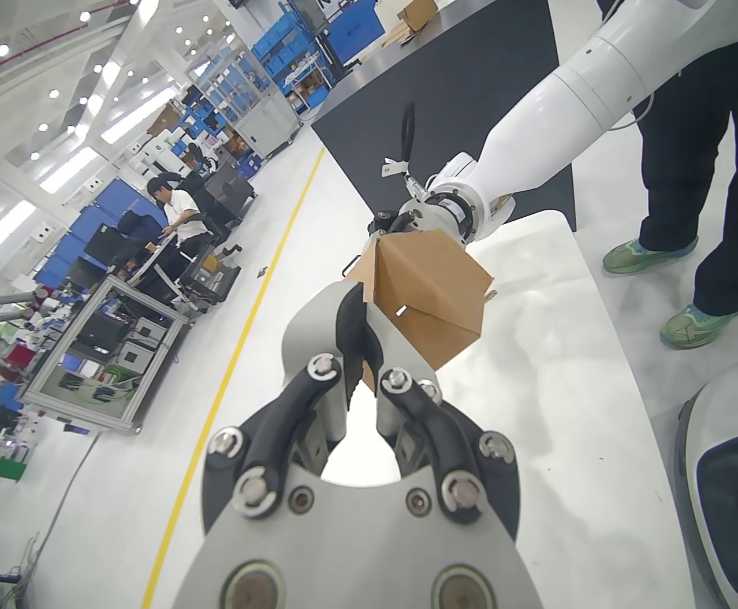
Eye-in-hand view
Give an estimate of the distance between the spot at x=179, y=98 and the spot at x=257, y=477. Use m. 8.58 m
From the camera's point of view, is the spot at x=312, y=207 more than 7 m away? No
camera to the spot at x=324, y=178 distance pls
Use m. 3.19 m
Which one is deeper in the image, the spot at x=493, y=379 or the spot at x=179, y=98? The spot at x=179, y=98
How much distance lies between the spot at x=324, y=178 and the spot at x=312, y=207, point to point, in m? 0.52 m
